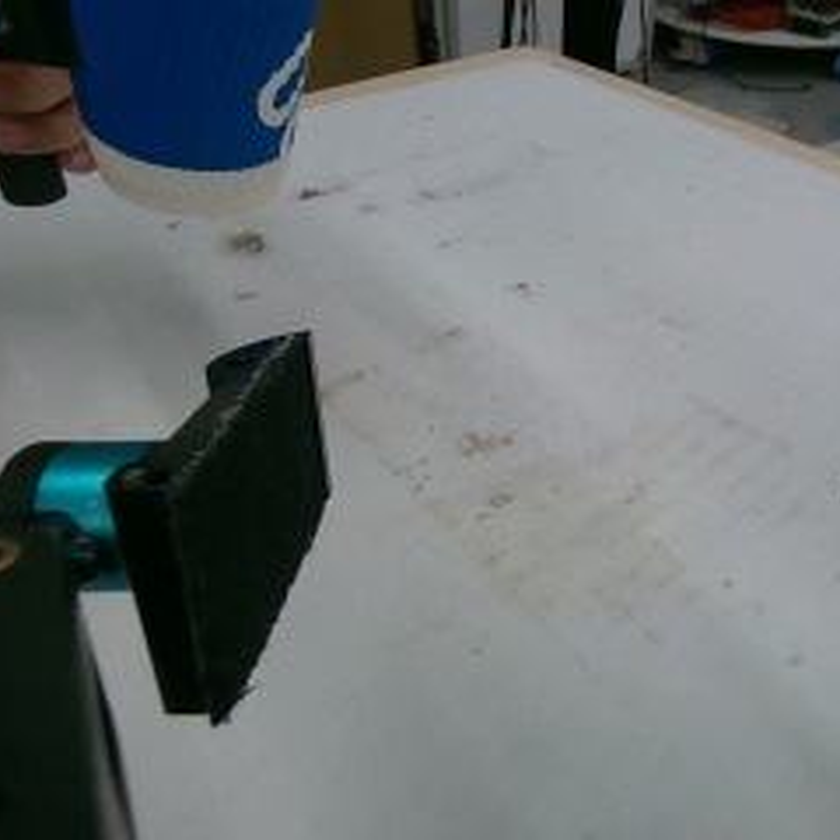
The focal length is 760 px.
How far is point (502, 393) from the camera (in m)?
0.320
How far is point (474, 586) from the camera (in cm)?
24.6
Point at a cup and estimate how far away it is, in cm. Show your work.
Position in the image: (190, 75)
Edges: (82, 108), (295, 108)
Size in pixels = 295 − 82 = 213 px
Physical size ≈ 5.8 cm
Depth = focal length × physical size ÷ size in pixels = 760 × 5.8 ÷ 213 = 20.7 cm
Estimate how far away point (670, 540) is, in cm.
26.1
